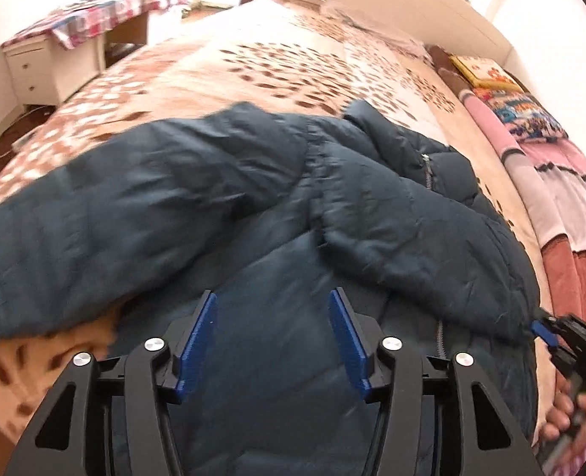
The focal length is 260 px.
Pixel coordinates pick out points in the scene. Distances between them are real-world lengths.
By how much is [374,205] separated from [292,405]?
0.566 feet

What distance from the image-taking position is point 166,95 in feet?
0.98

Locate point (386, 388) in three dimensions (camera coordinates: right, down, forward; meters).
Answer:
(0.028, 0.044, 0.064)

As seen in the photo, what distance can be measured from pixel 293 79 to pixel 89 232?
0.42 metres

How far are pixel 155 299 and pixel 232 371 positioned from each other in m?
0.07

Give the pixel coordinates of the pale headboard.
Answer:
(404, 8)

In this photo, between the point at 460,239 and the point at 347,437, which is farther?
the point at 460,239

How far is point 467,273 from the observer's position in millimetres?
240

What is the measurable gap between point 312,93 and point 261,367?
418 millimetres

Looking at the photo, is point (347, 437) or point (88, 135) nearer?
point (347, 437)

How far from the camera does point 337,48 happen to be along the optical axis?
64.0 centimetres

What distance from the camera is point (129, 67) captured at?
337 mm

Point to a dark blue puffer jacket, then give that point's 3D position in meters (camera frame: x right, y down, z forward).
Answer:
(260, 224), at (-0.025, -0.010, 0.196)

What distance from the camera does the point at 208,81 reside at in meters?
0.34

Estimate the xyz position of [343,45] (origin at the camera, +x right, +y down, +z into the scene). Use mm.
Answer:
(185, -649, 688)

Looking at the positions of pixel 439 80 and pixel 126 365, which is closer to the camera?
pixel 126 365

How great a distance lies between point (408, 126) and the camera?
450 millimetres

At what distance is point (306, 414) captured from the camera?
0.431 feet

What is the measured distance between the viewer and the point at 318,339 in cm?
16.1
